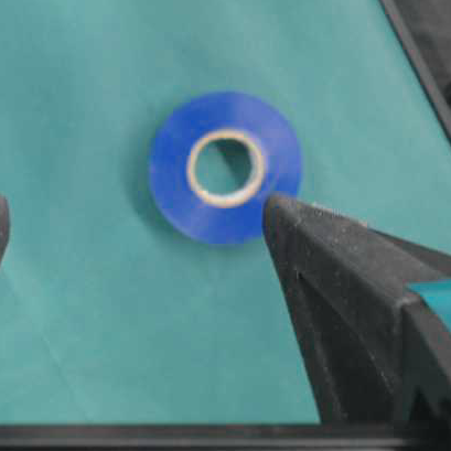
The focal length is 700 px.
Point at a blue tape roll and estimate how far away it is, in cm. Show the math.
Pixel: (215, 218)
Endpoints: (173, 224), (273, 108)
Apparent size = sqrt((273 - 173)**2 + (224 - 108)**2) = 153 px
Actual size ~ 7.4 cm
Distance = focal length * actual size / apparent size = 700 * 7.4 / 153 = 33.9 cm
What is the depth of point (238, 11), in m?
0.35
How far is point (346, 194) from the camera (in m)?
0.36
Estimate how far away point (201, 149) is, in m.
0.36
